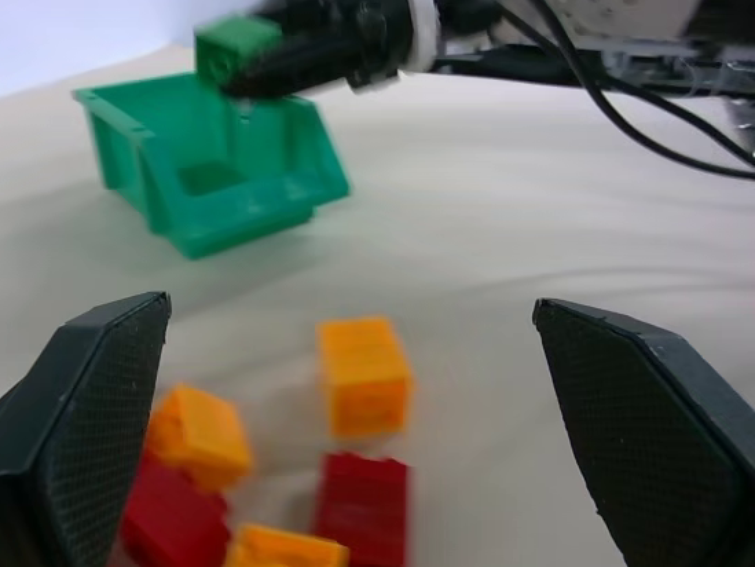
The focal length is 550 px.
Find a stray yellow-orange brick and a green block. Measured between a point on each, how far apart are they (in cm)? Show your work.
Stray yellow-orange brick: at (367, 375), depth ≈ 20.3 cm
Green block: at (219, 171), depth ≈ 42.0 cm
Gap in the image plane ≈ 15.2 cm
Depth gap = 42.0 − 20.3 = 21.7 cm
Total distance = √(gap in the image plane² + depth gap²) = √(15.2² + 21.7²) = 26.5 cm
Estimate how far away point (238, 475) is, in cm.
18.6
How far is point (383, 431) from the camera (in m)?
0.210
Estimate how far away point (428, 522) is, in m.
0.173
